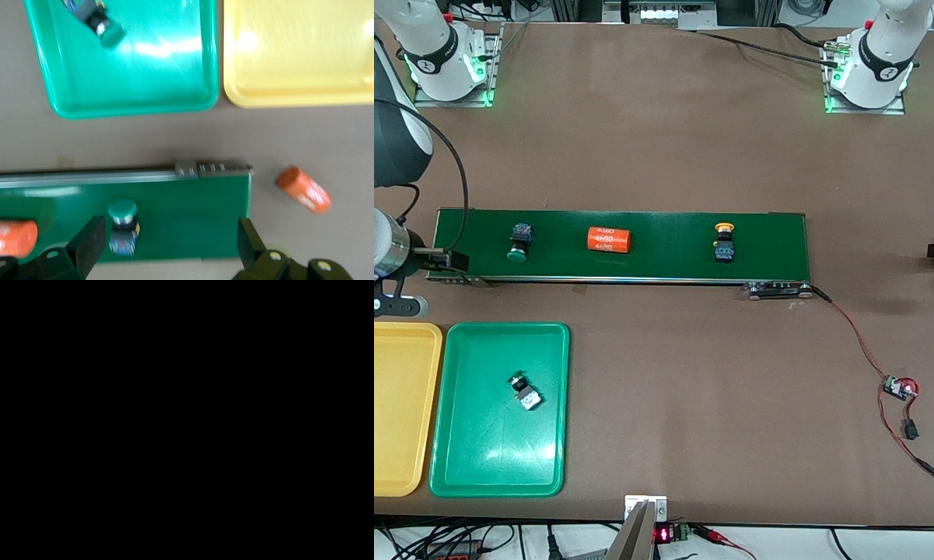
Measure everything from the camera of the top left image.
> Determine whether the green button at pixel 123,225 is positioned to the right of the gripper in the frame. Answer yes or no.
no
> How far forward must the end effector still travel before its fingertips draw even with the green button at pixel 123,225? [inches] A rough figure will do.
6 in
